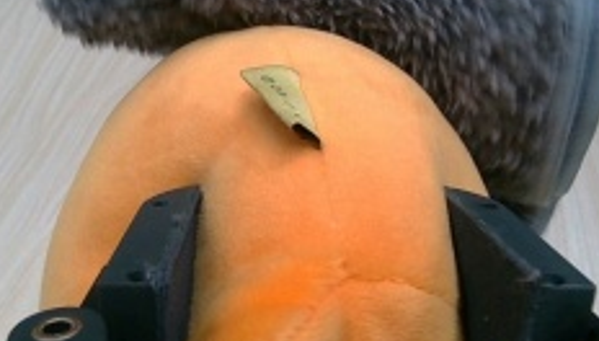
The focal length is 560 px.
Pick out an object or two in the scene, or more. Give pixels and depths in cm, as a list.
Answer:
- small tan tag (285, 99): 9.0 cm
- soft orange plush toy (316, 182): 8.5 cm

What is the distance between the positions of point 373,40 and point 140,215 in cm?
7.1

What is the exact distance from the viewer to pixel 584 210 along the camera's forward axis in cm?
22.9

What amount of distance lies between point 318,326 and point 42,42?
330 mm

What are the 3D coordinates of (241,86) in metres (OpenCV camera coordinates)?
(-0.010, -0.014, 0.096)

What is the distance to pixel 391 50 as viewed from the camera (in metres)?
0.129

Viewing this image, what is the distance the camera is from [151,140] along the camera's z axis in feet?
0.320

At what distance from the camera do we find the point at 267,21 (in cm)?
13.0

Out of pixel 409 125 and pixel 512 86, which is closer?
pixel 409 125

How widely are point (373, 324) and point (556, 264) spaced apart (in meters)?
0.025

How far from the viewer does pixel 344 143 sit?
88 mm

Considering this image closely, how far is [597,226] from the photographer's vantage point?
22.4 centimetres

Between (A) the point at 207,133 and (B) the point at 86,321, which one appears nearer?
(B) the point at 86,321

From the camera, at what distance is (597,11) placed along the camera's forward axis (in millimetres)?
123

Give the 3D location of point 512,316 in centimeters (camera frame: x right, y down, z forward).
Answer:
(2.7, 1.9, 7.2)

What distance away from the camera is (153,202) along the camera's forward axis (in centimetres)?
8.7

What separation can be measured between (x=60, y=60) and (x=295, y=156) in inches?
11.25

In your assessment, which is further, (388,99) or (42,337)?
(388,99)
